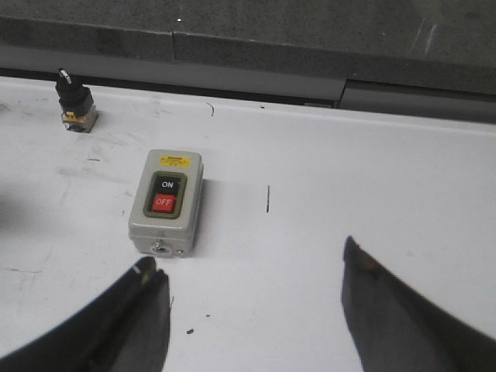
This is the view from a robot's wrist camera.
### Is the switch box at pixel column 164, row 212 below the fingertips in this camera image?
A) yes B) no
B

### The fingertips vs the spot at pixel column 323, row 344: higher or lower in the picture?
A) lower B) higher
B

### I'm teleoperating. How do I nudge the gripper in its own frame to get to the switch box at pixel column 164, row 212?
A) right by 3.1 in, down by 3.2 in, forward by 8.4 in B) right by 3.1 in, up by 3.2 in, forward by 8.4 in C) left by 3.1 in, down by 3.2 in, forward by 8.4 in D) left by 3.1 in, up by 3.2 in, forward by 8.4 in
C

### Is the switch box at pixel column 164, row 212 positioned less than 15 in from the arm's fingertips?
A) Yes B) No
A

